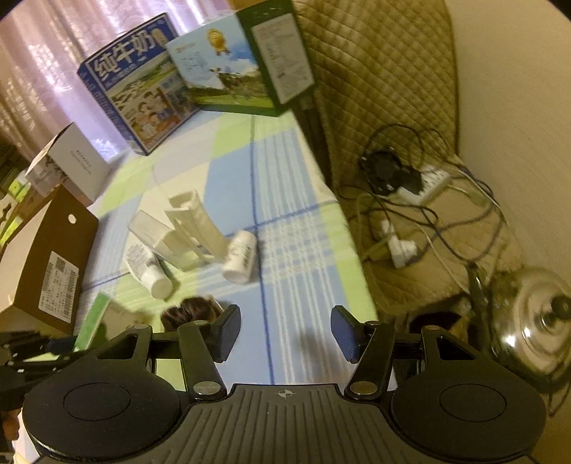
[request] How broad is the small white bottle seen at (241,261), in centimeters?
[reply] Around 2.7 cm across.
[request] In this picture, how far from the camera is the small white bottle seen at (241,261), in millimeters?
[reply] I'd estimate 250 mm.
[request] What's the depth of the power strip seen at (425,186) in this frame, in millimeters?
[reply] The camera is 611 mm from the power strip seen at (425,186).
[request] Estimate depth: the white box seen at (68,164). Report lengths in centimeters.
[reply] Close to 43.3 cm.
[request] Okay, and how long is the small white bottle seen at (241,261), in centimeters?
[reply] Around 5.3 cm, longest side.
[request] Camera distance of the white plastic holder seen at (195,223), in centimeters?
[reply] Looks like 23.8 cm.
